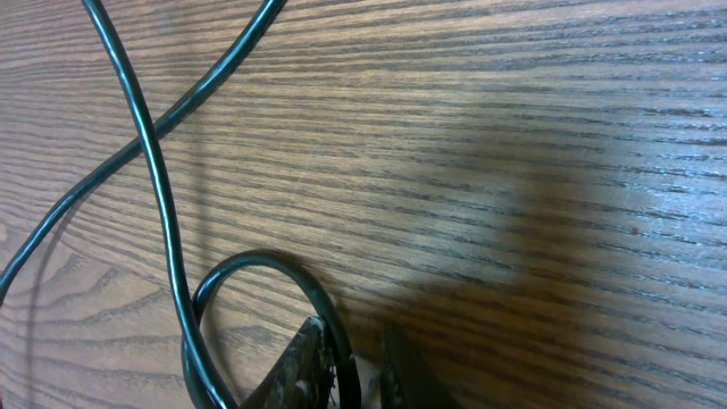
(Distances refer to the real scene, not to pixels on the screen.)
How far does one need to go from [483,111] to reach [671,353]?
6.5cm

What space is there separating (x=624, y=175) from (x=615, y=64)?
0.080 feet

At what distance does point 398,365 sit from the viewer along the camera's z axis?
0.07 m

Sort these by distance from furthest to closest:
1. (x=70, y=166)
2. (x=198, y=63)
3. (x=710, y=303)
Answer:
(x=70, y=166) → (x=198, y=63) → (x=710, y=303)

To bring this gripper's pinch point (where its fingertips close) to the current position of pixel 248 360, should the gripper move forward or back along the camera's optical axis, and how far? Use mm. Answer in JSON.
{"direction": "forward", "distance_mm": 24}

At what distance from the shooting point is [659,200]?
0.247 feet

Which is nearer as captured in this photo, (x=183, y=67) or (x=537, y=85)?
(x=537, y=85)

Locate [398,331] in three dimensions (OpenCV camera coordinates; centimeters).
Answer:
(0.9, 3.0, 8.4)

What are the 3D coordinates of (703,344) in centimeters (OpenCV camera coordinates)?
(6.7, 2.8, 7.2)

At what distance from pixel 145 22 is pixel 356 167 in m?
0.12

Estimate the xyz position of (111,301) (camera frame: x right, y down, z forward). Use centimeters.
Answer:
(-10.2, 4.1, 15.1)

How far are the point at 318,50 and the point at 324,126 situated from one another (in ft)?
0.08

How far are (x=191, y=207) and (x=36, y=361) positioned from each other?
0.406 ft

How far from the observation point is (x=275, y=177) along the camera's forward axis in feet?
0.39

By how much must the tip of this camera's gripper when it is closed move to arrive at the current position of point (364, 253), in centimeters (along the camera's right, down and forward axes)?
(0.1, -2.0, 0.8)

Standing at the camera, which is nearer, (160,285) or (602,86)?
(602,86)

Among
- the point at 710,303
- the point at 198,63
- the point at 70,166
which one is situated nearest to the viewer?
the point at 710,303

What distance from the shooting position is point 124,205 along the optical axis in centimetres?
15.0

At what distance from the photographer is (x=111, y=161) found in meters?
0.15

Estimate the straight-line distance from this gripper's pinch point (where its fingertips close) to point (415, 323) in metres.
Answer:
0.01

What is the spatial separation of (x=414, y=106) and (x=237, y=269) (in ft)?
0.25

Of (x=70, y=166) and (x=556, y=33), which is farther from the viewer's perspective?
(x=70, y=166)

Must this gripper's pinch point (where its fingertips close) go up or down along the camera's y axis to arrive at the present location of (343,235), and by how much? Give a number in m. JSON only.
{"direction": "up", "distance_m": 0.025}

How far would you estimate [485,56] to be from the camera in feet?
0.30

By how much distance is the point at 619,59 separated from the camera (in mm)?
79

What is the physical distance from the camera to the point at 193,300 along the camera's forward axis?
0.418ft

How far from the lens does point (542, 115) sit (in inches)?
3.36
